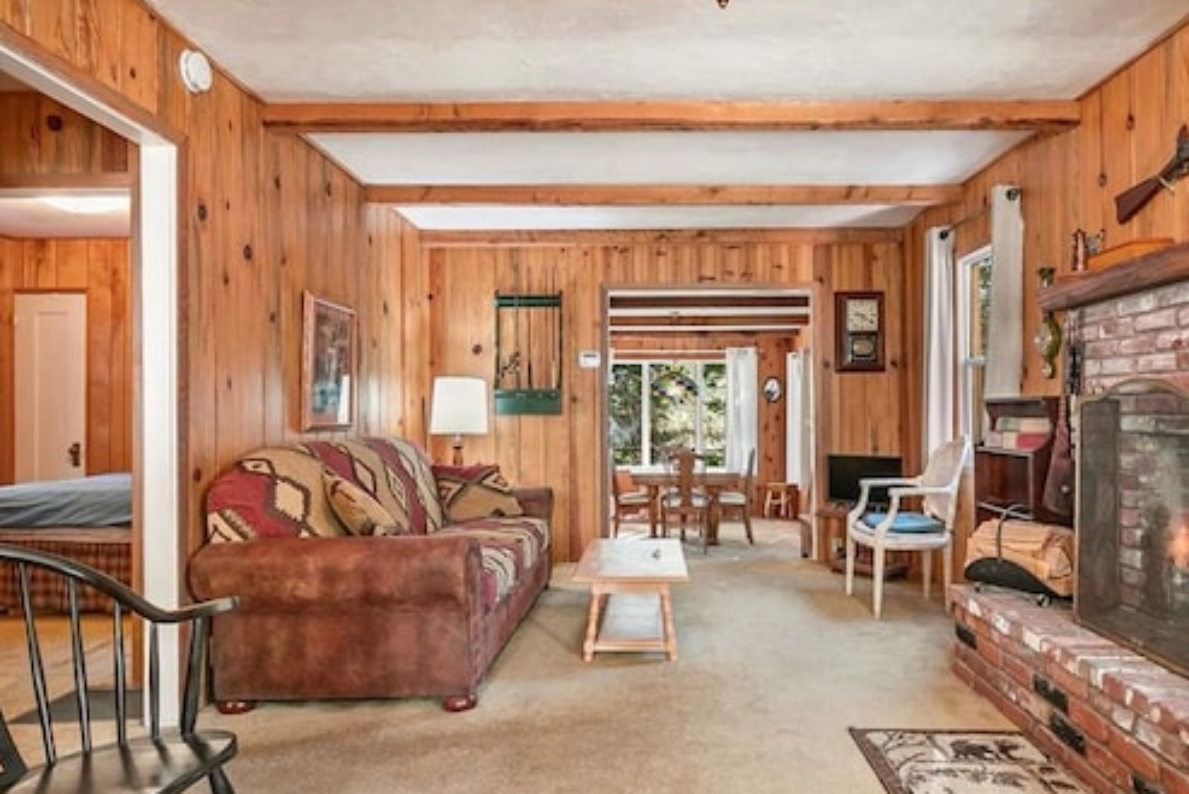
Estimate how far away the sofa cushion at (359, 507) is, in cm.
322.9
